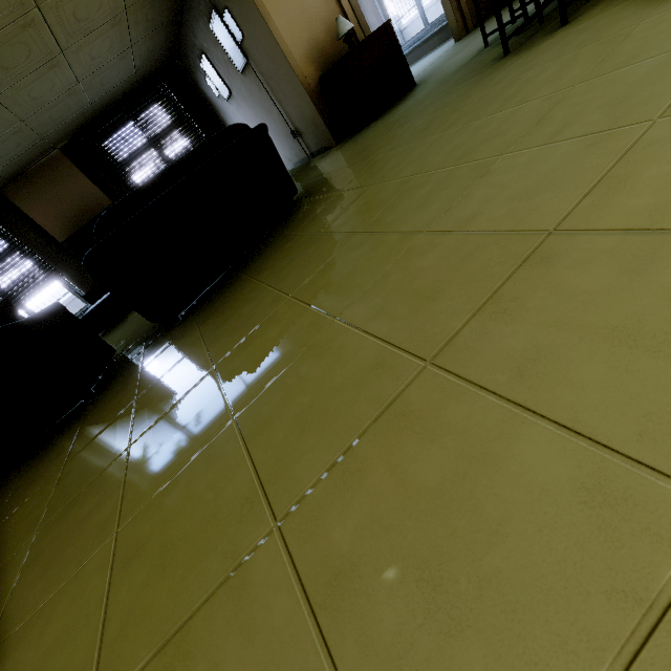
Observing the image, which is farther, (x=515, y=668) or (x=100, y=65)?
(x=100, y=65)

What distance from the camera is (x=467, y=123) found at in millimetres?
2010

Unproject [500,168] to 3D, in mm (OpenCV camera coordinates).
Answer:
(652, -661, 1325)

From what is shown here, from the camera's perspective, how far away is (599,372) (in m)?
0.57

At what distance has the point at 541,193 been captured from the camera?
1.04m

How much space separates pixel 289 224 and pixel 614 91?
2208mm

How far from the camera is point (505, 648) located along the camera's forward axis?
0.41m

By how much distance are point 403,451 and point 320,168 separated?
4385 mm

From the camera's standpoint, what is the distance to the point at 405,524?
1.89 ft

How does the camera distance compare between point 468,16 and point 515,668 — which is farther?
point 468,16

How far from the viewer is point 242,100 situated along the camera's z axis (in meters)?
6.17

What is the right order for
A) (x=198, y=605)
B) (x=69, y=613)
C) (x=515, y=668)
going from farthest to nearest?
(x=69, y=613) → (x=198, y=605) → (x=515, y=668)

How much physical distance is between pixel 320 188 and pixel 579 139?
2.53m

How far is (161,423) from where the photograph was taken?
1.49 meters

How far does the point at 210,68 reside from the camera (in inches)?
243

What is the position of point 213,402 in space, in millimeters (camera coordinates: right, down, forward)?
(-487, 265, 1338)

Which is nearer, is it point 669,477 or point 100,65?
point 669,477

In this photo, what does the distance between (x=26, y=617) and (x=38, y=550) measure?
34 cm

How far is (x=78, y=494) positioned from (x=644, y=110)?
2536mm

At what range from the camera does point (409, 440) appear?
0.69 metres

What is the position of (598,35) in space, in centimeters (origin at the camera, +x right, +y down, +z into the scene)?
(138, -158, 177)

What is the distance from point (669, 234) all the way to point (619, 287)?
0.16 metres

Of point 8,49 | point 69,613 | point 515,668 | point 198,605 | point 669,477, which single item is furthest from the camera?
point 8,49
